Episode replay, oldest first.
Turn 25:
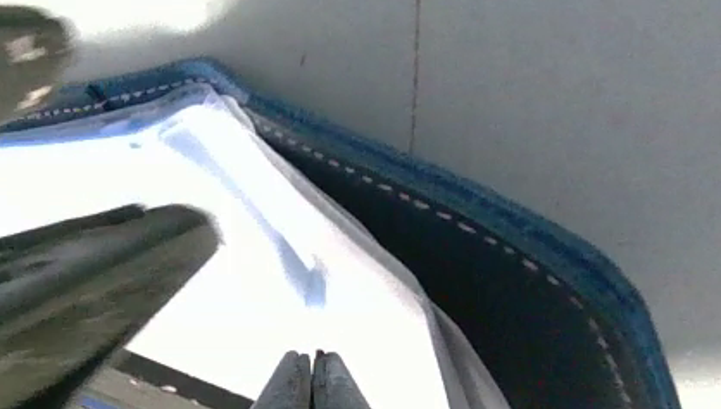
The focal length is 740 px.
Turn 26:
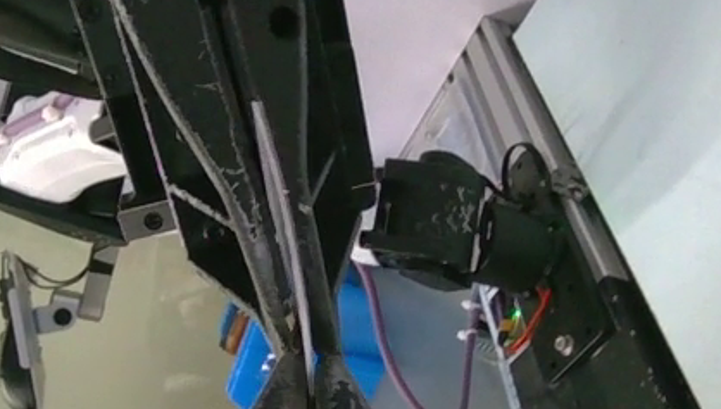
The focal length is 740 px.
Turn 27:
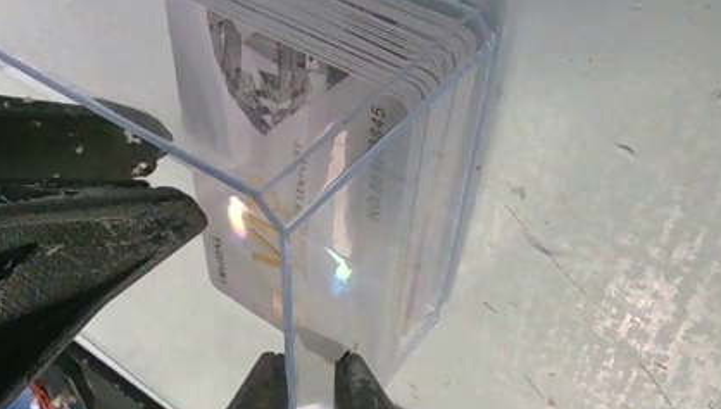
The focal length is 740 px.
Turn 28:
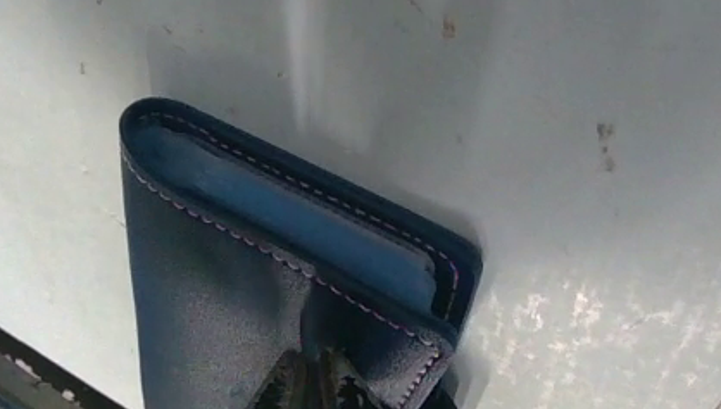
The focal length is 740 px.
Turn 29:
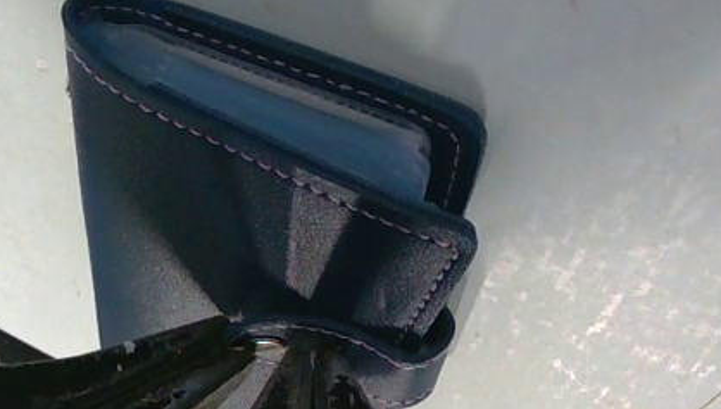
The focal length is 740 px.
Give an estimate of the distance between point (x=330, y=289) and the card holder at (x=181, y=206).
Approximately 3.1 cm.
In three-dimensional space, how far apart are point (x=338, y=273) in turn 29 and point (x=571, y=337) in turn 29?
Approximately 4.5 cm.
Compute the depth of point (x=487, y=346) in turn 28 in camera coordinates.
Approximately 14.0 cm.
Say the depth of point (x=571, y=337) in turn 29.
Approximately 13.7 cm.
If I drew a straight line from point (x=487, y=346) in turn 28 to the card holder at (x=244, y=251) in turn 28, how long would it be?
Approximately 4.9 cm.
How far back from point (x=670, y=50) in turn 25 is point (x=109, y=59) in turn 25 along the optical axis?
Approximately 3.9 cm.
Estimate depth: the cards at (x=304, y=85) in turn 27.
Approximately 13.2 cm.
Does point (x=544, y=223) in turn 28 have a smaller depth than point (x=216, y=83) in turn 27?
Yep.
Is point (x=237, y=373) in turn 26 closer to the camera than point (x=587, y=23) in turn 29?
Nope.
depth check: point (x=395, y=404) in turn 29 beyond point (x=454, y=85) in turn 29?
Yep.
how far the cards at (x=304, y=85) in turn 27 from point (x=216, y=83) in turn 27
Approximately 2.3 cm.
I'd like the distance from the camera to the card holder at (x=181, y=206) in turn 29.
Approximately 13.3 cm.
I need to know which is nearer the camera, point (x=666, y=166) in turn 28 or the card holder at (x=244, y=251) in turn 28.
Point (x=666, y=166) in turn 28.
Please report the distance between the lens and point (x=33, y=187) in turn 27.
Approximately 13.6 cm.
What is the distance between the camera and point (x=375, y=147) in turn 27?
Approximately 12.8 cm.
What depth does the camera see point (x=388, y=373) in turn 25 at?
Approximately 14.8 cm.
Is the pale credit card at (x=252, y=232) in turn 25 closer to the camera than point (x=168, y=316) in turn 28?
Yep.
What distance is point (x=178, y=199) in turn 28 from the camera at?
Approximately 14.0 cm.
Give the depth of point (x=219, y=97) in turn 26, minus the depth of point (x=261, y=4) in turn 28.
5.6 cm.
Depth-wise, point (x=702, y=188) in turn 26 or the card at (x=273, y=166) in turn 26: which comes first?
The card at (x=273, y=166) in turn 26.
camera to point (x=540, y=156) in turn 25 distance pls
Approximately 10.2 cm.
